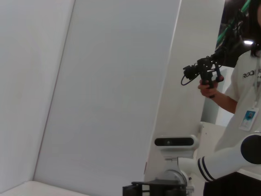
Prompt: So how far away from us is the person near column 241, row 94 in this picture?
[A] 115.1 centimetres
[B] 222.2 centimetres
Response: A

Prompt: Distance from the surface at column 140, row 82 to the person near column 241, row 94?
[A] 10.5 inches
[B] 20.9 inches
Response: B

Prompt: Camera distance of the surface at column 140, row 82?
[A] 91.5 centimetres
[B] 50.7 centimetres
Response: A

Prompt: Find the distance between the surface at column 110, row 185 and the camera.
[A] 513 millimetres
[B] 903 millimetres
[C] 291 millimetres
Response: B

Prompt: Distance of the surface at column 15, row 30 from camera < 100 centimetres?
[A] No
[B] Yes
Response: B

